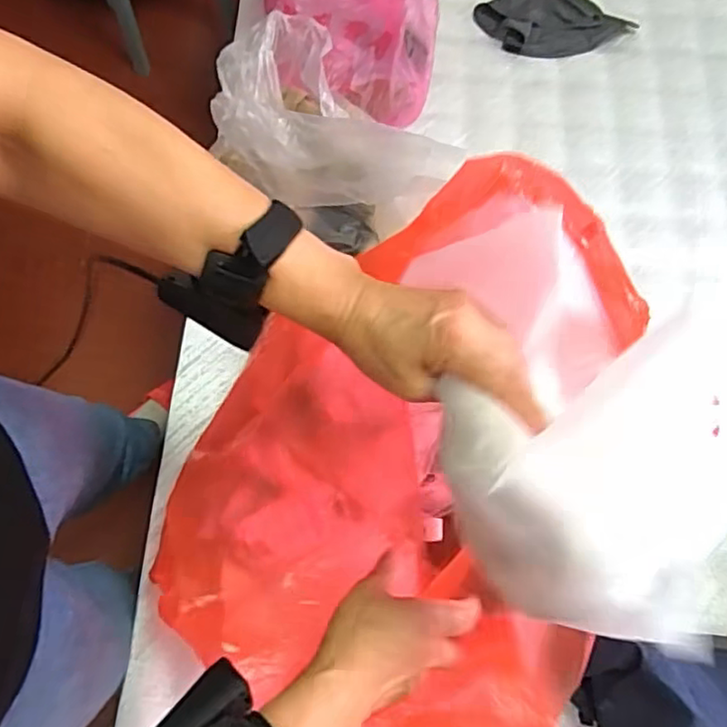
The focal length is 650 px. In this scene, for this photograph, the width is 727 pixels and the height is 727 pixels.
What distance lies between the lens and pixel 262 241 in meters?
0.345

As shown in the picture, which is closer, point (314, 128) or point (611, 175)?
point (314, 128)

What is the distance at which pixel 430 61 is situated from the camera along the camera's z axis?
892 millimetres

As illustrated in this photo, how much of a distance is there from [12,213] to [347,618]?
125.1 centimetres

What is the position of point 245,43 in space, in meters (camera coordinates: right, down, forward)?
(-0.126, -0.341, 0.654)

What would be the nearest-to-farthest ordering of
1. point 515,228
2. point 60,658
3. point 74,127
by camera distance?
point 74,127 → point 515,228 → point 60,658

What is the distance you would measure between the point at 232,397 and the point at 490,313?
320 mm

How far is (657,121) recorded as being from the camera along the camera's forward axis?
89.6cm

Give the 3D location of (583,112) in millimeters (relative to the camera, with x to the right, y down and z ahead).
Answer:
(312, -361, 897)

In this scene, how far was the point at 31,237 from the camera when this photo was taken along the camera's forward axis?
1339 millimetres

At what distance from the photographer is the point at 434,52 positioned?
0.898m

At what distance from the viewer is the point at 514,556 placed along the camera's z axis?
331mm

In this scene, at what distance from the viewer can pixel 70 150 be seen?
29.4 centimetres

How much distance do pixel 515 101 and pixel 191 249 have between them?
717 mm

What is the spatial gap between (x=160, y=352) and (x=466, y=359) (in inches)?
38.56

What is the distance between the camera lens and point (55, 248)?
1347 mm

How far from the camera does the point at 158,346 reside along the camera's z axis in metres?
1.228

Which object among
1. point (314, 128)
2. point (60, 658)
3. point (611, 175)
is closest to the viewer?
point (60, 658)

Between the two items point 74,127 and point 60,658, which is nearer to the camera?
point 74,127

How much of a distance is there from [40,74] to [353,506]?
45.7 centimetres

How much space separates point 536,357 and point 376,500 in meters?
0.259

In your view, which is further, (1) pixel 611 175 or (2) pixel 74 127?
(1) pixel 611 175

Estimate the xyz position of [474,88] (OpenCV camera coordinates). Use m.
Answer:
(0.161, -0.404, 0.911)
